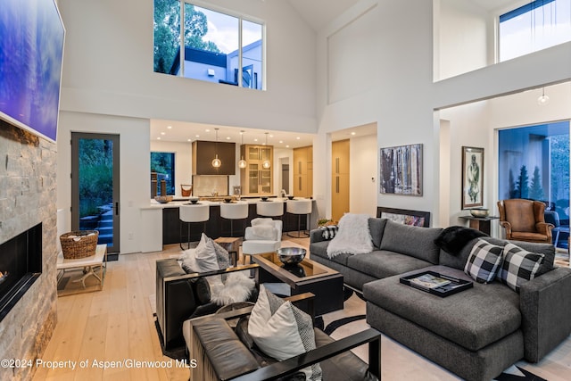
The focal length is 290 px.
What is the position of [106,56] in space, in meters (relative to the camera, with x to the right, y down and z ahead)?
(-3.29, -2.46, 5.43)

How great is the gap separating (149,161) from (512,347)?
19.6ft

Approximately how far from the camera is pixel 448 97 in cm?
470

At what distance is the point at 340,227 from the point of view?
452 centimetres

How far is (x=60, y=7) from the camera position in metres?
4.98

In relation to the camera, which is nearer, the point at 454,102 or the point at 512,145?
the point at 454,102

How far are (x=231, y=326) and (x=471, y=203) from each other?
228 inches

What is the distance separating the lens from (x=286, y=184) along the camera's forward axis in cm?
1152

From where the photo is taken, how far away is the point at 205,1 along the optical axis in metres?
6.47

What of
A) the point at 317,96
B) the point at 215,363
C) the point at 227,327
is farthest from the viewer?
the point at 317,96

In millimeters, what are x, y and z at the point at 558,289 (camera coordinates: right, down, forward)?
(2206, 801, 2387)

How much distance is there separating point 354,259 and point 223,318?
237cm

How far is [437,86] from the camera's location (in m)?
4.84

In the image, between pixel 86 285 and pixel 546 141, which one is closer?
pixel 86 285

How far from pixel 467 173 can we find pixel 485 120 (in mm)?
1292

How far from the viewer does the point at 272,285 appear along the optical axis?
3.79m

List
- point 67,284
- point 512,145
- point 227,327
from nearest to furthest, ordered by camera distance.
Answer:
point 227,327 → point 67,284 → point 512,145

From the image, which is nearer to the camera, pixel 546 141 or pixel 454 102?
pixel 454 102

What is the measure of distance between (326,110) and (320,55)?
151 cm

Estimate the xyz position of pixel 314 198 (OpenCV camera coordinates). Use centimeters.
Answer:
(78, 22, 791)

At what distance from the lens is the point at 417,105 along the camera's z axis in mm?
5188

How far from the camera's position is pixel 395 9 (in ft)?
18.3

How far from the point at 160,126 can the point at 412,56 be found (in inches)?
210
